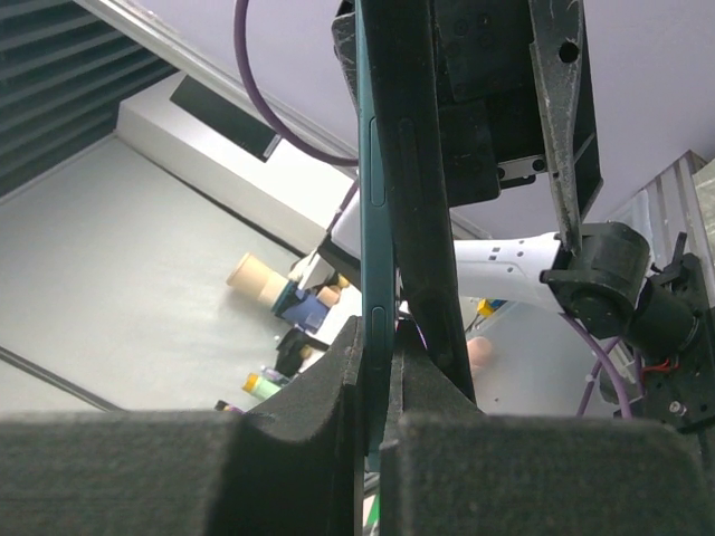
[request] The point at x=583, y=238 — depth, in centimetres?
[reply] That's 41.3 centimetres.
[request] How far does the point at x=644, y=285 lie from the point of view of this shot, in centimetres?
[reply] I'd say 41.5 centimetres.
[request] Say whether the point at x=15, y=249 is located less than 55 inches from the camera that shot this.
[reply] no
